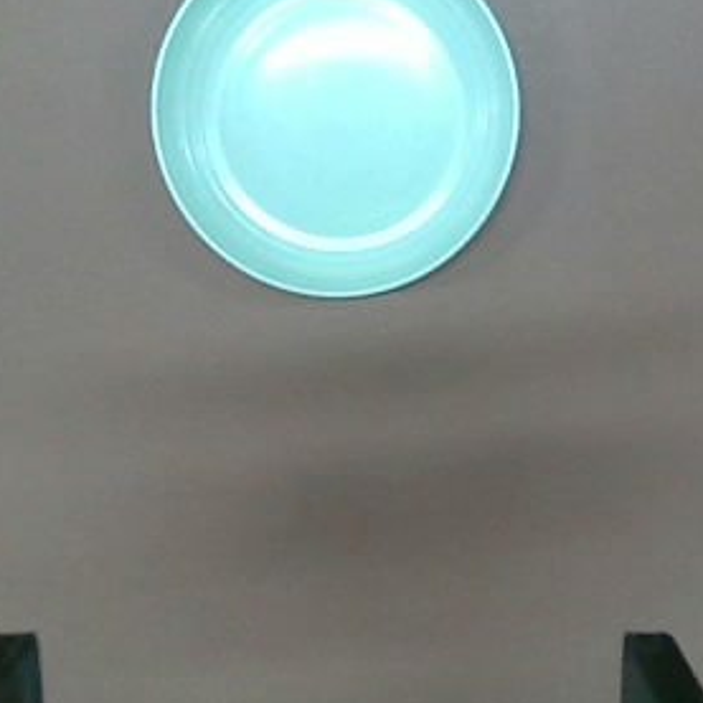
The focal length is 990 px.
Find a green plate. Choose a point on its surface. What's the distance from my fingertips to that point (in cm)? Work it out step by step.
Where the fingertips would meet: at (334, 654), depth: about 16.4 cm
Green plate: at (336, 110), depth: about 54.2 cm
Forward = object depth - fingertip depth = 54.2 - 16.4 = 37.8 cm
Right of the fingertips: about -2.3 cm
Down from the fingertips: about -15.7 cm
Total distance = sqrt(forward^2 + right^2 + down^2) = sqrt(37.8^2 + (-2.3)^2 + (-15.7)^2) = 41.0 cm
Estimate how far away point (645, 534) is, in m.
0.580
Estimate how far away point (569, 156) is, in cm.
54.9
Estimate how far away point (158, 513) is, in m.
0.584
